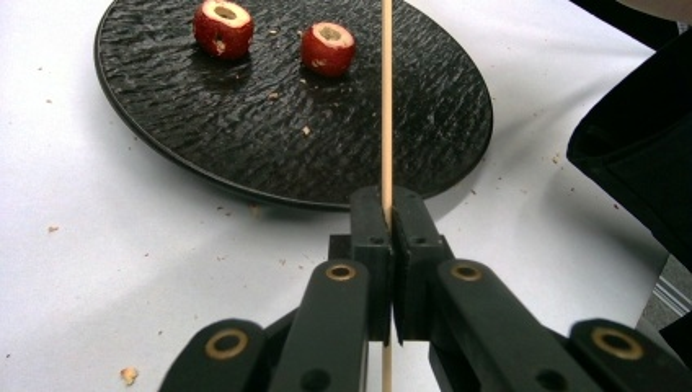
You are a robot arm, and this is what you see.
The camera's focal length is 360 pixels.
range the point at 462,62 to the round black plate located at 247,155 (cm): 15.8
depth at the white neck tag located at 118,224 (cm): no white neck tag in this image
